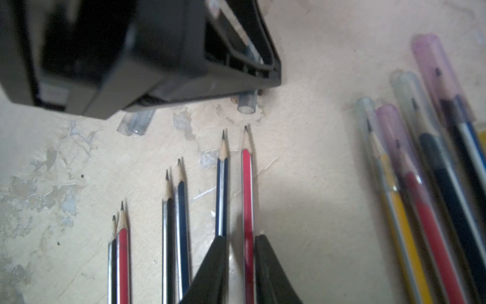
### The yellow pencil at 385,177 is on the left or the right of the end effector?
Easy: right.

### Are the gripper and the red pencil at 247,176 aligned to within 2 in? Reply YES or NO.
YES

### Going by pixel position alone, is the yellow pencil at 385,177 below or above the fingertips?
In the photo, the yellow pencil at 385,177 is above the fingertips.

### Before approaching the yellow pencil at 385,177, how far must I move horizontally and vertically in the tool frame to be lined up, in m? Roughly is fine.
You'd move 0.07 m to the right and 0.04 m up.

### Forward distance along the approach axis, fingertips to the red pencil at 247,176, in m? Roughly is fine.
0.03 m more.

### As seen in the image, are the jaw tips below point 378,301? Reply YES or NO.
NO.

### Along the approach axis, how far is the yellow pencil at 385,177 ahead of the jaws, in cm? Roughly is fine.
Still 1 cm.

